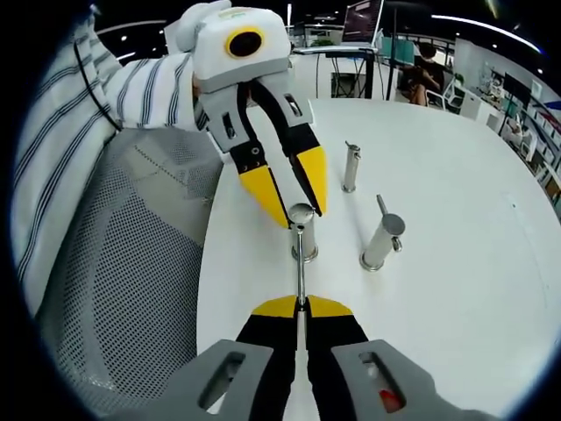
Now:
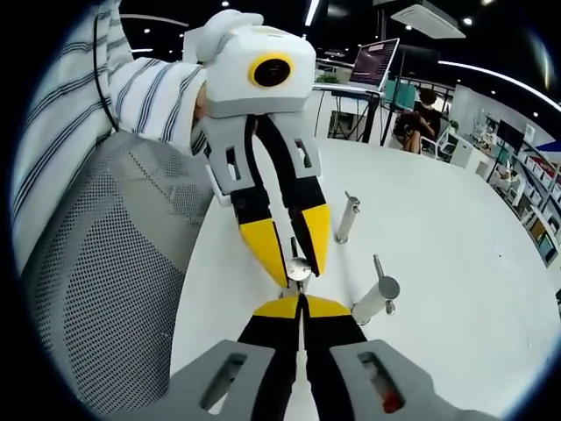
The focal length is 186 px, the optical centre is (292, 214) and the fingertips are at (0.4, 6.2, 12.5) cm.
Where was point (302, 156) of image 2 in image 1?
[293, 108]
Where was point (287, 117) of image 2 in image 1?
[274, 78]
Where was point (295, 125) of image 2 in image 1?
[283, 83]
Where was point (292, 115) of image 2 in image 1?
[279, 75]
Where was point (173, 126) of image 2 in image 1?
[176, 110]
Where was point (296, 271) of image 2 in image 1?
[299, 216]
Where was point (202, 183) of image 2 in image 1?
[212, 161]
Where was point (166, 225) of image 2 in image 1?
[183, 207]
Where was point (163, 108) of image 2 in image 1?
[163, 96]
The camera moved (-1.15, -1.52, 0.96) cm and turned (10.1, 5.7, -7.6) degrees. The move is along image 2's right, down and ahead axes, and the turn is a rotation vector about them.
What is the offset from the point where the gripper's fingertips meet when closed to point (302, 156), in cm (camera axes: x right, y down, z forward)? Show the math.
Same point in image 1: (293, 108)
Lens distortion: significant, but it mostly cancels in the depth
Corrected for the turn = (293, 108) rotated by (-10.1, -5.7, 7.6) degrees = (286, 147)
Parallax in x = 286 - 302 = -16 px
Pixels from centre = 286 - 292 = -6 px
Depth = (focal length * move right - pixels from centre * move ahead) / parallax = (186 * (-1.15) - (-6) * 0.96) / (-16) = (-213.9 - (-5.76)) / (-16) = -208.14 / (-16) = 13.0 cm
Right of the camera = (x - centre x) * depth / focal length = (302 - 292) * 13.0 / 186 = 0.7 cm
Down from the camera = (y - centre y) * depth / focal length = (156 - 214) * 13.0 / 186 = -4.1 cm
From the fingertips = (right, down, depth) - fingertips = (0.7, -4.1, 13.0) - (0.4, 6.2, 12.5) = (0.3, -10.3, 0.5) cm
Between the fingers? no
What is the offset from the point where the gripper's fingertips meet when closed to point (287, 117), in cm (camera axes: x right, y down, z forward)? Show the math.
Same point in image 1: (274, 78)
Lens distortion: too large to triangulate
Depth ≈ 13.3 cm
Right of the camera ≈ -0.5 cm
Down from the camera ≈ -7.7 cm
From the fingertips = (right, down, depth) - fingertips = (-0.5, -7.7, 13.3) - (0.4, 6.2, 12.5) = (-0.9, -13.9, 0.8) cm
Between the fingers? no
